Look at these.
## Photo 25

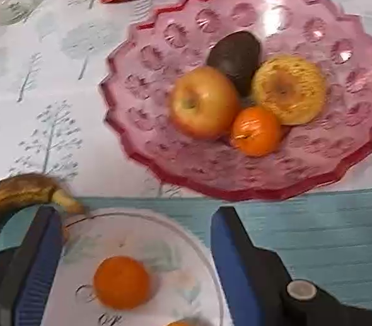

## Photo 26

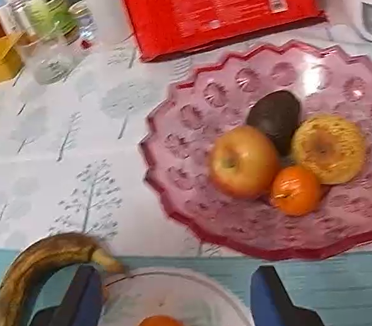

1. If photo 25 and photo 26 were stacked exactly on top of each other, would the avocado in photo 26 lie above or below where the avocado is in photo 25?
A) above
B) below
B
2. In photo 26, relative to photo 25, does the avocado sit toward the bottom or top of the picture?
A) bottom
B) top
A
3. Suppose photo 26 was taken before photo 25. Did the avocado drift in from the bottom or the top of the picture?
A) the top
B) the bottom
B
